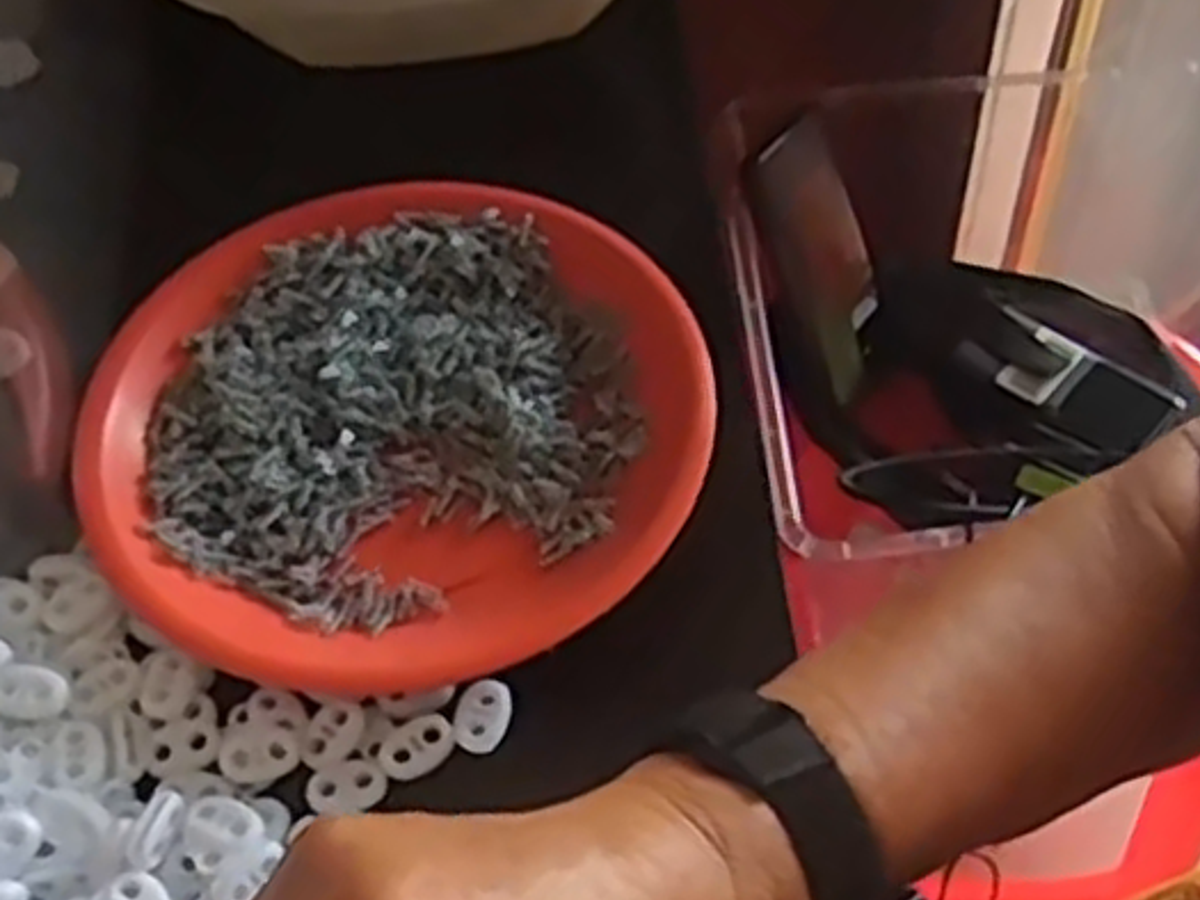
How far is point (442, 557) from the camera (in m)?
0.44
